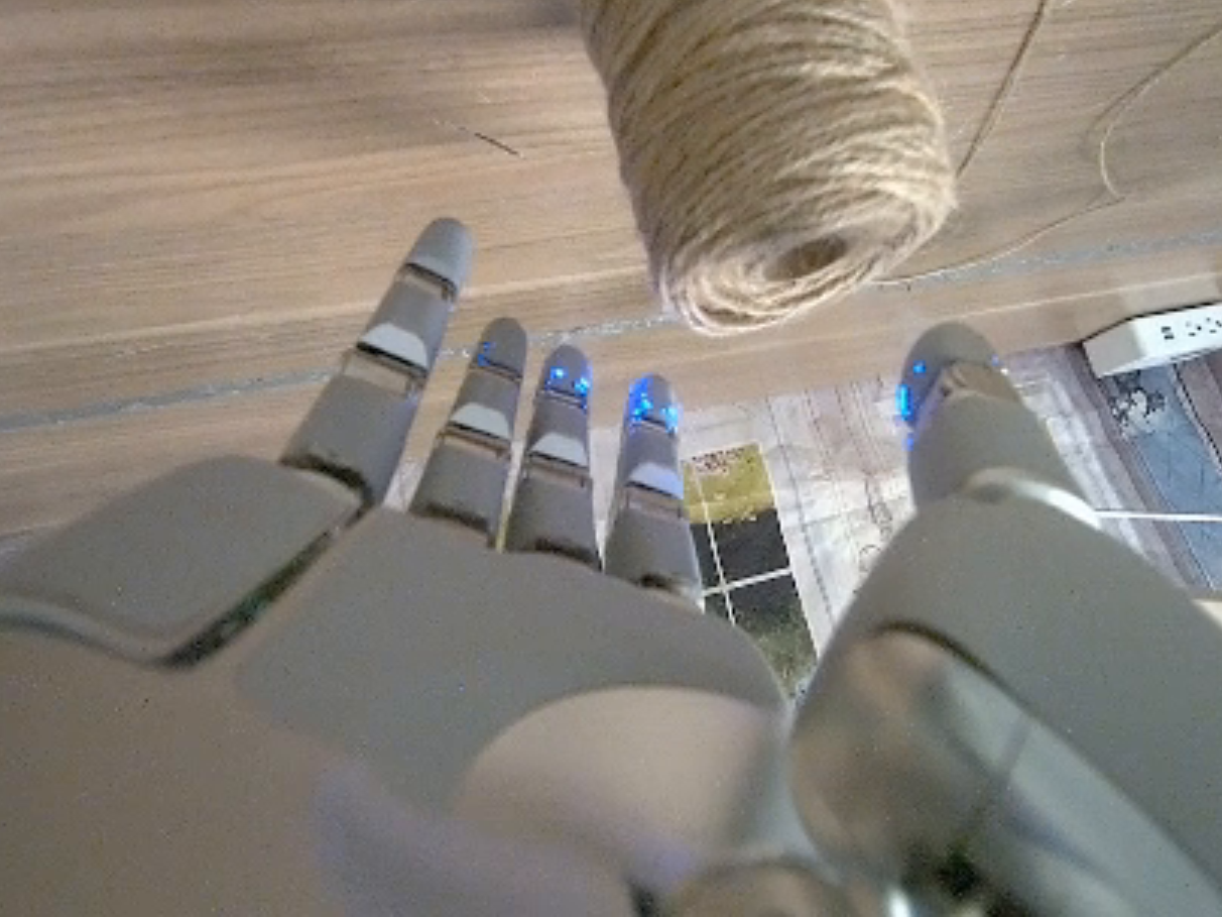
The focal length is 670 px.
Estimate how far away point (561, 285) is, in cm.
37.5
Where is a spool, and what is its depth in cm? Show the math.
Position in the image: (775, 113)
Edge pixels: (610, 94), (896, 18)
Apparent span = √((896 − 610)² + (94 − 18)²) = 296 px
Physical span ≈ 5.8 cm
Distance = focal length × physical span ÷ apparent span = 670 × 5.8 ÷ 296 = 13.1 cm
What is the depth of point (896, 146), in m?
0.123
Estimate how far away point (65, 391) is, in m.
0.361
